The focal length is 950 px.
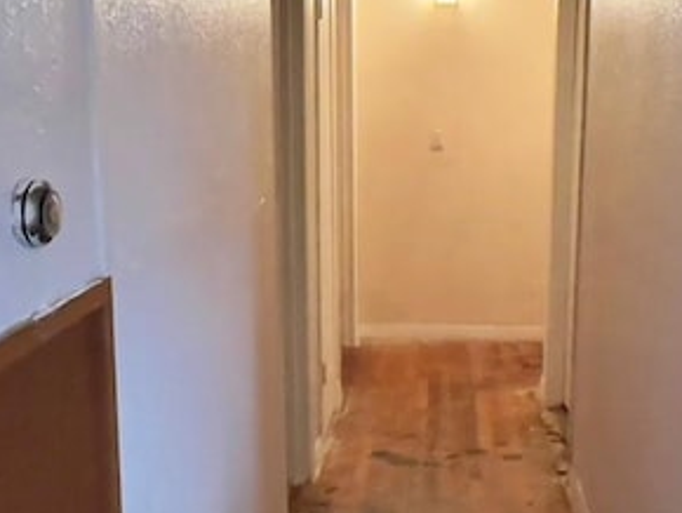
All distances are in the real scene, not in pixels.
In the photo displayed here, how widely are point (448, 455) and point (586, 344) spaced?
2.92ft

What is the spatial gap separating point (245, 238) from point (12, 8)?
1274 mm

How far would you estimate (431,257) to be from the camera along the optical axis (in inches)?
206

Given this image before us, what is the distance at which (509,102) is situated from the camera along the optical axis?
16.3ft

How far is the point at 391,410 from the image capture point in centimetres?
421

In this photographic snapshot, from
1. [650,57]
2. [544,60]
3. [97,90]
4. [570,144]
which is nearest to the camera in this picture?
[97,90]

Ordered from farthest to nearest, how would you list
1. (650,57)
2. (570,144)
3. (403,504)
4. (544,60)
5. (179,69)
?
(544,60) → (570,144) → (403,504) → (650,57) → (179,69)

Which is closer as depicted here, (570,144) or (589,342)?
(589,342)

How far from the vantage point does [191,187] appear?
5.87 ft

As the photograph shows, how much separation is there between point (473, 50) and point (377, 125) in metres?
0.65

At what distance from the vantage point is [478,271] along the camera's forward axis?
5.21m

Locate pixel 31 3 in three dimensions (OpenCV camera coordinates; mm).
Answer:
(-347, -286, 1099)

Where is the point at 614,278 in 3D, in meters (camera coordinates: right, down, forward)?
(0.77, 0.06, 2.61)

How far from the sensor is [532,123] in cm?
498

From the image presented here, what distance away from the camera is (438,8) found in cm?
494

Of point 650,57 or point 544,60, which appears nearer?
point 650,57

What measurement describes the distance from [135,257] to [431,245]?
382 cm

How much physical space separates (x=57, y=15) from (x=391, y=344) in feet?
13.7

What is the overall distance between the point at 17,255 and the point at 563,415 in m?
3.36

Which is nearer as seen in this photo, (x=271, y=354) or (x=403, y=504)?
(x=271, y=354)

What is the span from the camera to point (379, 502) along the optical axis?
3307mm

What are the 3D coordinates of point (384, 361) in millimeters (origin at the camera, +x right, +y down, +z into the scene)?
(234, 549, 4951)

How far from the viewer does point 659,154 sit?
6.85 feet
